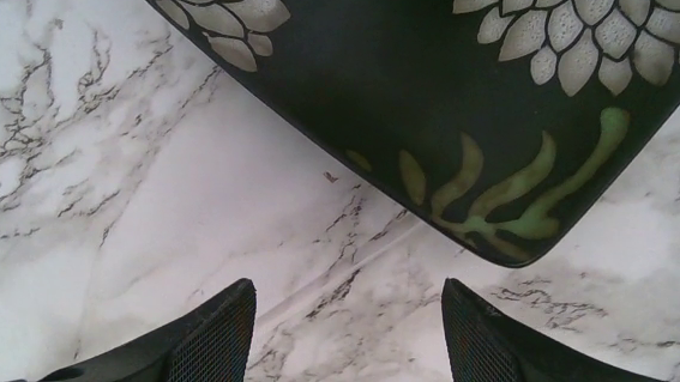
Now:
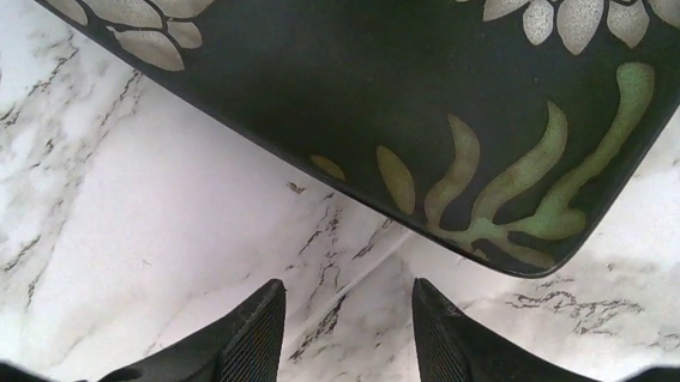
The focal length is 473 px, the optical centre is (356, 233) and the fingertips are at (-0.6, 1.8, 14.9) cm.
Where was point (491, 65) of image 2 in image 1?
[500, 96]
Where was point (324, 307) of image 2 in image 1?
[340, 277]
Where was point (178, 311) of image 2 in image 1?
[220, 266]
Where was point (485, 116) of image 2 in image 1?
[490, 137]
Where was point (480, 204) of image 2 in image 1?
[477, 205]
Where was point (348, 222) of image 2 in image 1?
[369, 210]
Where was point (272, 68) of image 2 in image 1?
[325, 78]
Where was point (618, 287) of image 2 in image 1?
[587, 293]
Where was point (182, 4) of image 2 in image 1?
[261, 21]
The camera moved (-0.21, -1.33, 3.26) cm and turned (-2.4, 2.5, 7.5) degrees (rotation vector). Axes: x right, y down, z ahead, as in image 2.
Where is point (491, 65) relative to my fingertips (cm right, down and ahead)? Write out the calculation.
Match in image 1: (500, 96)
Lens distortion: small
With the camera's turn undone = (500, 96) rotated by (2.4, -2.5, -7.5) degrees = (459, 60)
Shift in x = 459 - 491 = -32 px
Pixels from centre = 459 - 356 = 103 px
Depth = (focal length * move right - pixels from centre * move ahead) / shift = (473 * (-0.21) - 103 * 3.26) / (-32) = (-99.33 - 335.78) / (-32) = -435.11 / (-32) = 13.6 cm
Right of the camera = (x - centre x) * depth / focal length = (491 - 356) * 13.6 / 473 = 3.9 cm
Down from the camera = (y - centre y) * depth / focal length = (65 - 233) * 13.6 / 473 = -4.8 cm
From the fingertips = (right, down, depth) - fingertips = (3.9, -4.8, 13.6) - (-0.6, 1.8, 14.9) = (4.5, -6.6, -1.3) cm
Between the fingers? no
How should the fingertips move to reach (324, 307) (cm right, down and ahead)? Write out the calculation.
Match in image 1: (340, 277)
Lens distortion: small
With the camera's turn undone = (340, 277) rotated by (2.4, -2.5, -7.5) degrees = (324, 260)
Shift in y = 260 - 307 = -47 px
Pixels from centre = 260 - 233 = 27 px
Depth = (focal length * move down - pixels from centre * move ahead) / shift = (473 * (-1.33) - 27 * 3.26) / (-47) = (-629.09 - 88.02) / (-47) = -717.11 / (-47) = 15.3 cm
Right of the camera = (x - centre x) * depth / focal length = (324 - 356) * 15.3 / 473 = -1.0 cm
Down from the camera = (y - centre y) * depth / focal length = (307 - 233) * 15.3 / 473 = 2.4 cm
From the fingertips = (right, down, depth) - fingertips = (-1.0, 2.4, 15.3) - (-0.6, 1.8, 14.9) = (-0.4, 0.6, 0.4) cm
Between the fingers? yes
